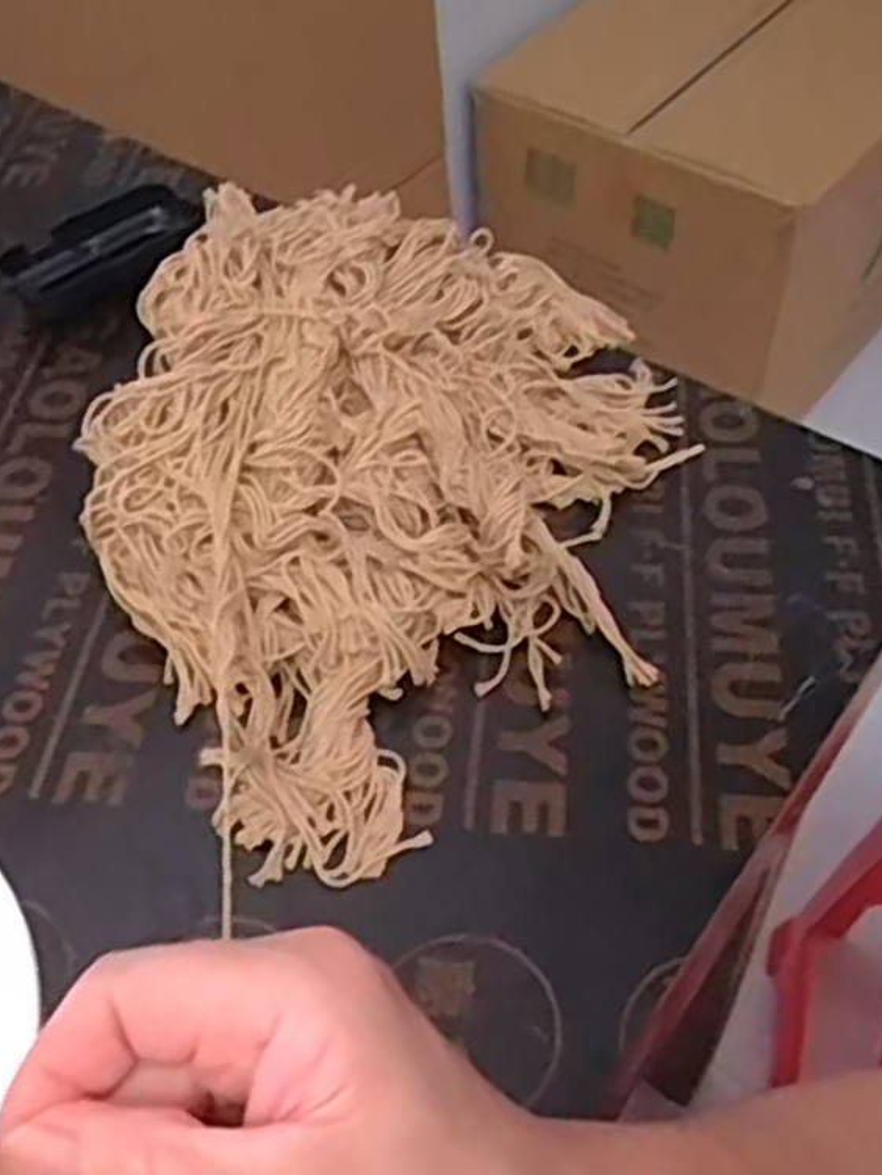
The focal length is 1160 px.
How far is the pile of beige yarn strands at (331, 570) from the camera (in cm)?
51.7
